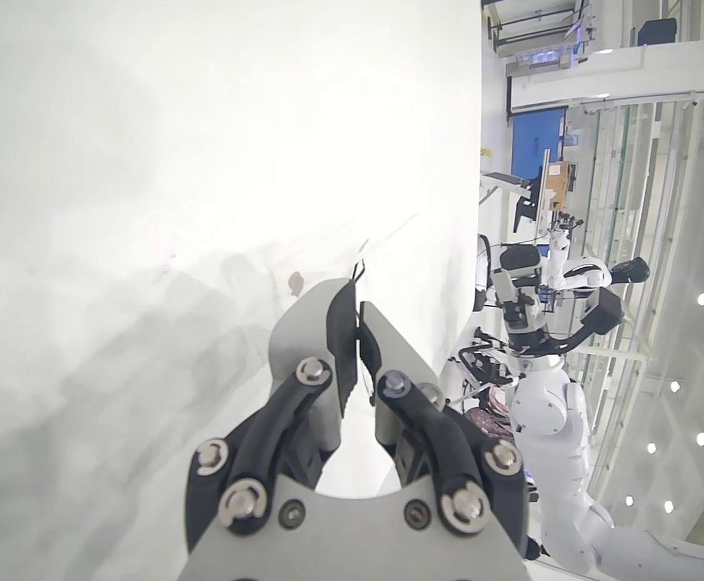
The table @ (201, 129) is how far from the camera?
(a) 0.353 metres
(b) 0.060 metres
(c) 0.108 metres
(d) 0.195 metres
(c)
Guess how far the spot at pixel (511, 518) is from the lens.
(a) 0.058 metres
(b) 0.268 metres
(c) 0.578 metres
(d) 0.124 metres
(a)
depth from camera for the spot at pixel (460, 86)
(a) 0.426 metres
(b) 0.297 metres
(a)
I need to know: is the spot at pixel (46, 398) over 0.2 metres from the camera?
(a) No
(b) Yes
(a)
Is the spot at pixel (618, 321) set back farther from the camera than the spot at pixel (593, 204)?
(a) Yes
(b) No
(b)
Is the spot at pixel (134, 109) less than 0.06 metres out from the lens?
(a) Yes
(b) No
(b)
